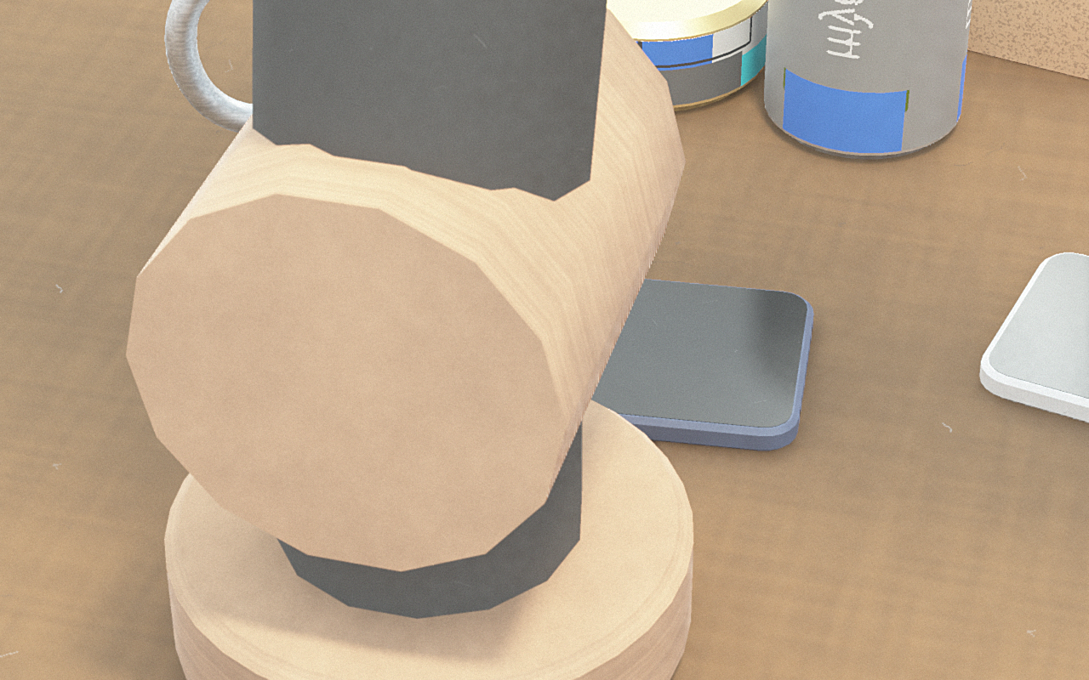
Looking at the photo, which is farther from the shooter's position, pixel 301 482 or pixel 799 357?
pixel 799 357

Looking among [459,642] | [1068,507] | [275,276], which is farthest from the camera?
[1068,507]

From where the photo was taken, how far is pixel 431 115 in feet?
1.91

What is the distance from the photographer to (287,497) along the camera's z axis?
24.90 inches

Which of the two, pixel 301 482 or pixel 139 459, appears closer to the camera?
pixel 301 482

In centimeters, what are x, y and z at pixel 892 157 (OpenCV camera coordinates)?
(11.4, -6.0, 89.9)

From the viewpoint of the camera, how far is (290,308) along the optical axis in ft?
1.97

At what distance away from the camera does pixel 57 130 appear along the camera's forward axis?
0.92 m

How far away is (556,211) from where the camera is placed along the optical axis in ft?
2.00

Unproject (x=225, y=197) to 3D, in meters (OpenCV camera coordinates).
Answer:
(-0.069, -0.031, 0.593)

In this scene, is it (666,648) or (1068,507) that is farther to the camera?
(1068,507)

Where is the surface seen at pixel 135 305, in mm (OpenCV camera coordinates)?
(-91, -8, 611)

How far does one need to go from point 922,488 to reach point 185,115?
0.990 ft

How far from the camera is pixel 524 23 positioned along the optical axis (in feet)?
1.89

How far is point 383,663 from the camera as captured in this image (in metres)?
0.66

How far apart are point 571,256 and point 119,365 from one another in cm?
24.3

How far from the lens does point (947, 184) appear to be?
887 mm

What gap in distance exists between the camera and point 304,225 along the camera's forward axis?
23.02 inches

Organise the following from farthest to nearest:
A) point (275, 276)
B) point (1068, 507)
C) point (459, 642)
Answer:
1. point (1068, 507)
2. point (459, 642)
3. point (275, 276)

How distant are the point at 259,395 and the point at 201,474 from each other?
31mm

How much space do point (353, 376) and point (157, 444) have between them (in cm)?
18.8

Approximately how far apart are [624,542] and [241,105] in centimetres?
25.2
